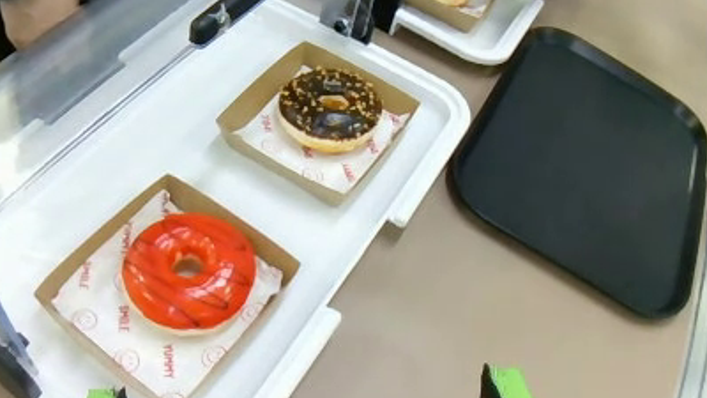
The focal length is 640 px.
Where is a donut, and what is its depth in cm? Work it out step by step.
Pixel: (190, 266)
Endpoints: (132, 244), (245, 300)
Size in the image = √((245 - 132)² + (300 - 244)²) = 126 px
True size ≈ 8.8 cm
Depth = focal length · true size / size in the image = 640 · 8.8 / 126 = 44.7 cm
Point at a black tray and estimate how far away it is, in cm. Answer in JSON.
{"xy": [578, 160], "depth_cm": 60.5}
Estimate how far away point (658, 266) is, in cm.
53.8
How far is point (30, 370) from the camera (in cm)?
37.4
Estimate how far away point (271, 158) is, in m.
0.515
